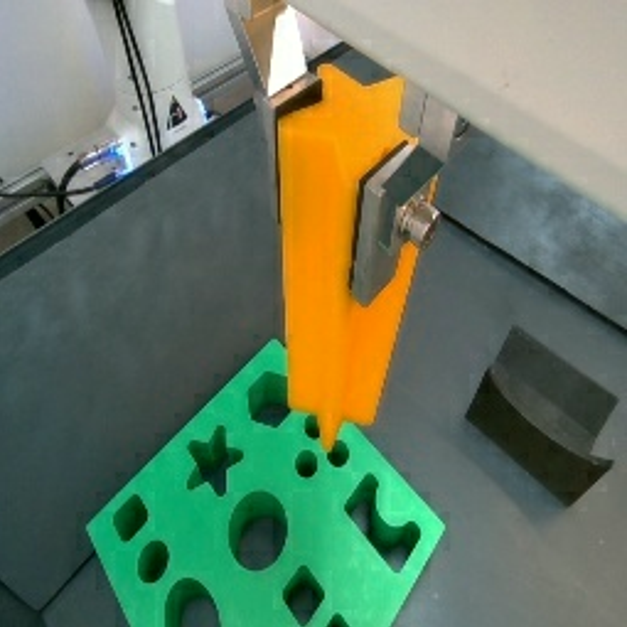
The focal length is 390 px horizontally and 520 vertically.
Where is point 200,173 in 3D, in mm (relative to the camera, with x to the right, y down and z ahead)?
(-130, -121, 440)

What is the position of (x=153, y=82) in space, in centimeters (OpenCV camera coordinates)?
(-22.3, -24.2, 53.0)

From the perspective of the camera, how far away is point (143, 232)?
0.404m

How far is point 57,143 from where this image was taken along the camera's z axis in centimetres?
75.1

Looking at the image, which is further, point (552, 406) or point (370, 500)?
point (552, 406)

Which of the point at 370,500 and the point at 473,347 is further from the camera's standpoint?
the point at 473,347

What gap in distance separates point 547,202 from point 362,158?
1.789ft

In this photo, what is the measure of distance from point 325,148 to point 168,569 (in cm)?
31.2

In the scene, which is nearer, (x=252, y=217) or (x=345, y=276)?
(x=345, y=276)

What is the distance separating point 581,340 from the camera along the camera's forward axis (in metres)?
0.510

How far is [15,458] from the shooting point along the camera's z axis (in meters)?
0.337

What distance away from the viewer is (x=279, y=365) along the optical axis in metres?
0.427

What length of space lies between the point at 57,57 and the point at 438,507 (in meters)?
0.852

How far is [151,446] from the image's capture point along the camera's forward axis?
1.317 ft

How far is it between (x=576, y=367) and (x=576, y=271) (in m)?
0.110

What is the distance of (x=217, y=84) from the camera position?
0.938 meters

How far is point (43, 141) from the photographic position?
0.730 meters

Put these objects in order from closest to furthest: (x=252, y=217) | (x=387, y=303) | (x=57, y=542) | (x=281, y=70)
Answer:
(x=281, y=70) < (x=387, y=303) < (x=57, y=542) < (x=252, y=217)

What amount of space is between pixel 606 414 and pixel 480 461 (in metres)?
0.145

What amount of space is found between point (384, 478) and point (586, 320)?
0.362 meters

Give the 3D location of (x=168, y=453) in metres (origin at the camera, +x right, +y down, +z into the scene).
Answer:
(-0.143, 0.103, 0.373)

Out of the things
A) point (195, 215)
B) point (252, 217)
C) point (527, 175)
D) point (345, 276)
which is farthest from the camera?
point (527, 175)

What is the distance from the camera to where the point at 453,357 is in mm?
495
